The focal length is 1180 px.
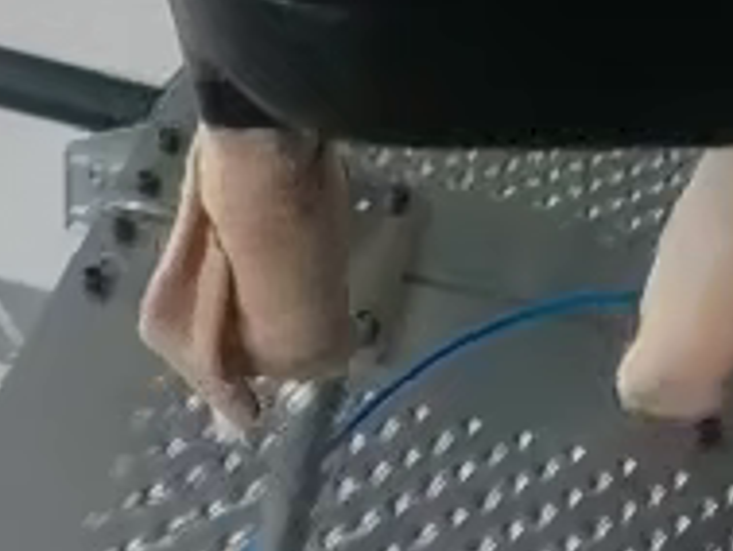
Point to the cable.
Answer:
(482,331)

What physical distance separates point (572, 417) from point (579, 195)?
0.135 meters

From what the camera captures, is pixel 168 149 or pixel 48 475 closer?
pixel 48 475

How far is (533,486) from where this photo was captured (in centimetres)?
41.7

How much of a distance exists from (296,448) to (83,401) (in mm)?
198

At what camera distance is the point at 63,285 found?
452 mm

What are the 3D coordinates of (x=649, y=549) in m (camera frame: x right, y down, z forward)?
(0.099, 0.096, 0.411)

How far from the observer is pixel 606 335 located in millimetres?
478

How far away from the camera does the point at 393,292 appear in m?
0.475

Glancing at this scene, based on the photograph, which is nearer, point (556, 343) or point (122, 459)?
point (122, 459)

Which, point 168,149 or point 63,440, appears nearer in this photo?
point 63,440

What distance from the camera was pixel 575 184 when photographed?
547 millimetres

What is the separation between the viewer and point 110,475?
0.395 m

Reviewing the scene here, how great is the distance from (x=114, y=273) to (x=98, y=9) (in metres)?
1.395

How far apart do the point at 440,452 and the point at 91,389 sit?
125 mm

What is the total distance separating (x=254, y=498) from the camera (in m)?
0.397

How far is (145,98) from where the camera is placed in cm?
57.4

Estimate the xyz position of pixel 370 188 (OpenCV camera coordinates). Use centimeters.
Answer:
(0.2, -3.8, 51.5)
